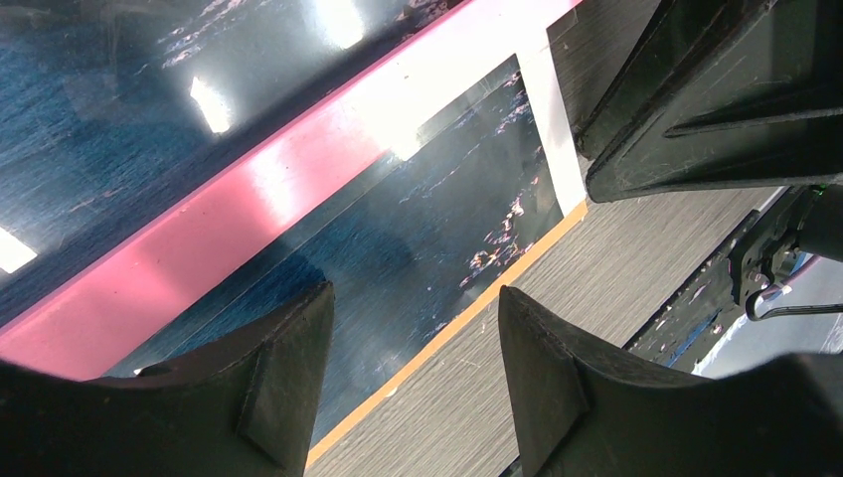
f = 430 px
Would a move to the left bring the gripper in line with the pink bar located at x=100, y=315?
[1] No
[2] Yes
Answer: 2
